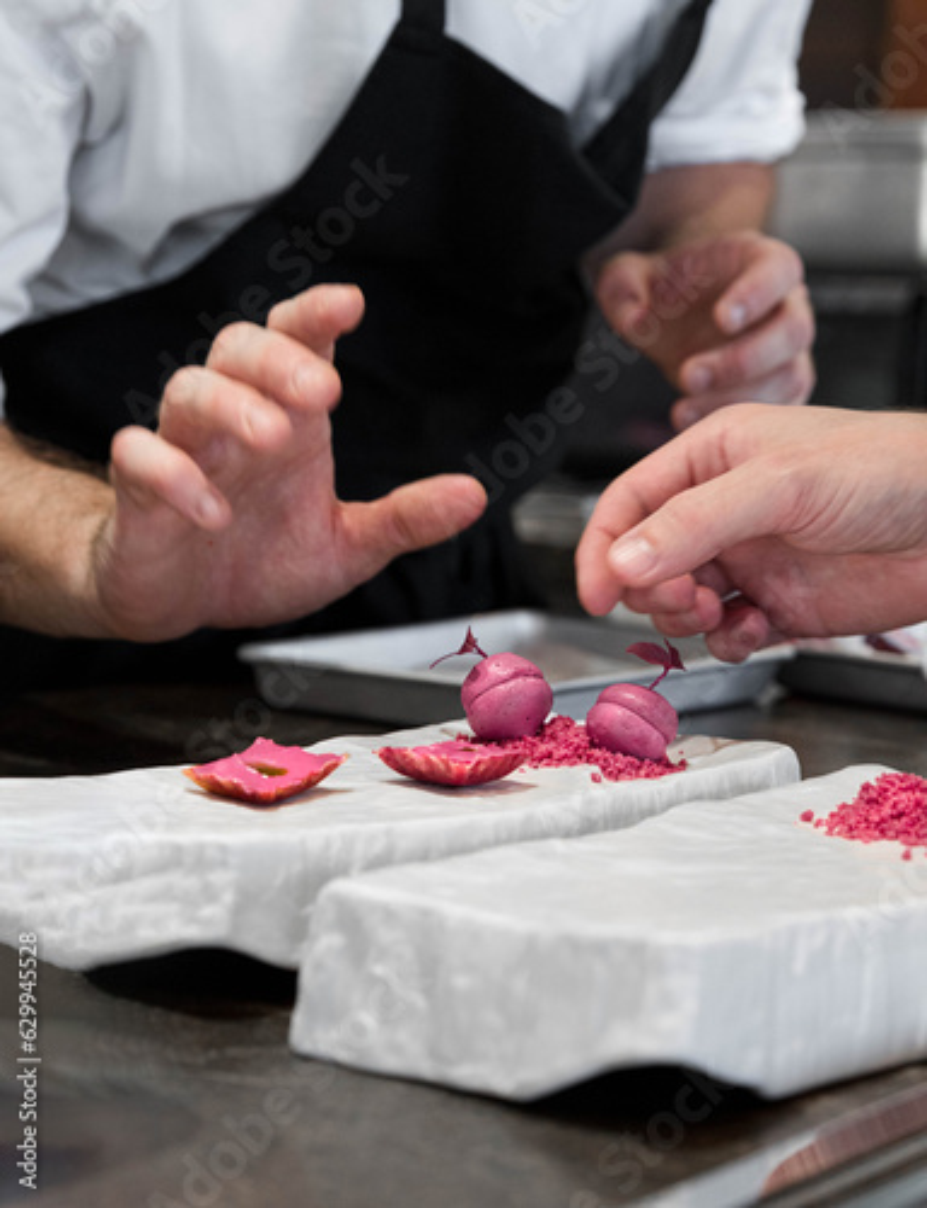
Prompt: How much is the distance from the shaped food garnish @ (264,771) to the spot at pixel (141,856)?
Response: Close to 9.1 cm.

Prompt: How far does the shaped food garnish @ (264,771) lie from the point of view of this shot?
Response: Approximately 101.7 cm.

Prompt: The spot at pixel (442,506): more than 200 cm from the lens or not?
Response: Nope

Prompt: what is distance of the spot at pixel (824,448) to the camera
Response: Roughly 113.1 cm from the viewpoint.

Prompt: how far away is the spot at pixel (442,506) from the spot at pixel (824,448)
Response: 23.2 cm

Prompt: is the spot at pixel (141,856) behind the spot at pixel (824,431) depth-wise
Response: Nope

